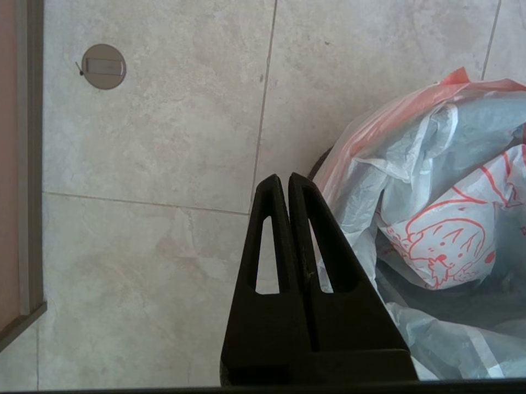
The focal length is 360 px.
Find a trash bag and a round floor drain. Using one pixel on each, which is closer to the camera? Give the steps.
Trash bag: at (461, 182), depth ≈ 27.2 cm
Round floor drain: at (103, 67), depth ≈ 49.0 cm
Compare the depths: 27.2 < 49.0
Closer: trash bag
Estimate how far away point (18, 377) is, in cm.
57.3
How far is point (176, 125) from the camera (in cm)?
51.0
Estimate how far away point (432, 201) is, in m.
0.281
